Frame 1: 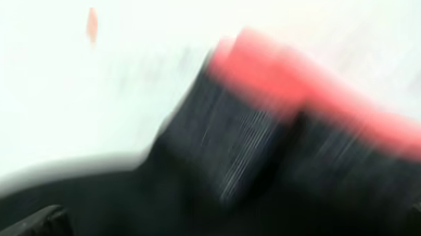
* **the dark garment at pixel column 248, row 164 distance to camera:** 0.142 metres
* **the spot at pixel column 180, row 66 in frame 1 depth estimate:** 0.211 metres
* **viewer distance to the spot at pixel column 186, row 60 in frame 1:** 0.207 metres
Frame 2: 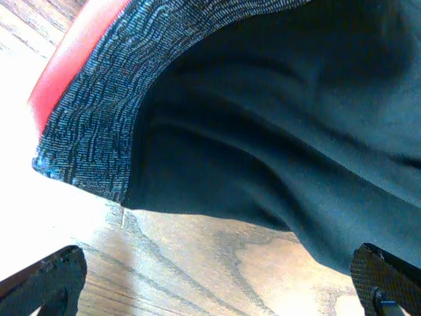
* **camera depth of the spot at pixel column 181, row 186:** 0.166 metres
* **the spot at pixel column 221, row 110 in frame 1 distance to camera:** 0.157 metres
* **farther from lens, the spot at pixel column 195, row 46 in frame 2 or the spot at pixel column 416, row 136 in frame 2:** the spot at pixel column 416, row 136 in frame 2
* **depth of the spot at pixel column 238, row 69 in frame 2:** 0.151 metres
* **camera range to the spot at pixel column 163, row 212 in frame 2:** 0.175 metres
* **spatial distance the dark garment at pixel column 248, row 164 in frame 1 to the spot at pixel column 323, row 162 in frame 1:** 0.038 metres
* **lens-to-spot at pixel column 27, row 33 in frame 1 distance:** 0.240 metres
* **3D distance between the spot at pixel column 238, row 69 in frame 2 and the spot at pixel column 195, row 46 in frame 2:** 0.025 metres
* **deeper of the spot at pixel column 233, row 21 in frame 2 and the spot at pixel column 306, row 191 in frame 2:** the spot at pixel column 306, row 191 in frame 2
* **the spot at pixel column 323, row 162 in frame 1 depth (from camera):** 0.155 metres
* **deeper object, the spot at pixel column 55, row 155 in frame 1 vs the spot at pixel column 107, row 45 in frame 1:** the spot at pixel column 55, row 155 in frame 1
